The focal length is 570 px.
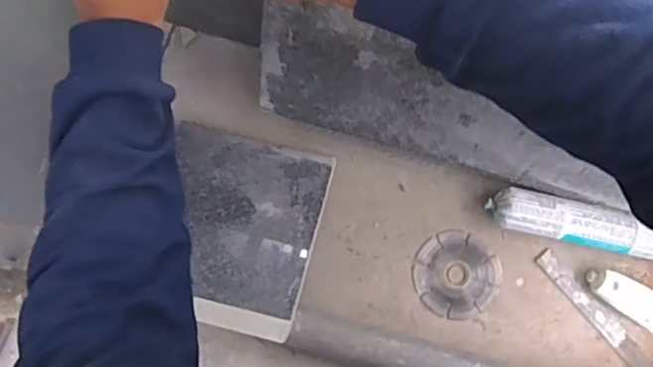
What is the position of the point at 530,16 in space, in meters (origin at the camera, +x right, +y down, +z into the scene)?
(0.091, -0.075, 0.254)

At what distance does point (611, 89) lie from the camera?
0.247 m

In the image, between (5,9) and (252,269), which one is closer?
(252,269)

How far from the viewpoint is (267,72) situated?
2.103 feet

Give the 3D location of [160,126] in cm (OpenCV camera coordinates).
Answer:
(-10.9, -3.7, 37.1)

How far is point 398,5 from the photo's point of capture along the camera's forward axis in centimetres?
26.8

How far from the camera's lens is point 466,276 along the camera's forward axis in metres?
0.699

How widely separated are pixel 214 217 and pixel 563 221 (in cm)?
40.6

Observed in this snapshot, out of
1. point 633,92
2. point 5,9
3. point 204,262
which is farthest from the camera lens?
point 5,9

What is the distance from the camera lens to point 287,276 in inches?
25.10

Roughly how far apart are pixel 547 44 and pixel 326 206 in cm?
48.7

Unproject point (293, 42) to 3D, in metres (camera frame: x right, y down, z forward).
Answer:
(-0.035, -0.148, 0.593)

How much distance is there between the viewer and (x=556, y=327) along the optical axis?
0.678 metres

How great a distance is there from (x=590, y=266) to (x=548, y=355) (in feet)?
0.394

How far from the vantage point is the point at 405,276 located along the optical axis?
0.694 meters

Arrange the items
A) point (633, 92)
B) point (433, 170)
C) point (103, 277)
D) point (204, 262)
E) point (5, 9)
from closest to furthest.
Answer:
point (633, 92)
point (103, 277)
point (204, 262)
point (433, 170)
point (5, 9)

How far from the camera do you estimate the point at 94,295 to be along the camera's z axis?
329 mm

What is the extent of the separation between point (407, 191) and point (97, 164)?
17.49 inches

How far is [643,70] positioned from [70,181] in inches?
12.30

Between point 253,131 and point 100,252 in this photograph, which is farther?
point 253,131

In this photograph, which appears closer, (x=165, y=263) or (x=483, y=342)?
(x=165, y=263)

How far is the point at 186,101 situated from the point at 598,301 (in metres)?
0.569

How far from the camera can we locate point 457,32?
0.260m
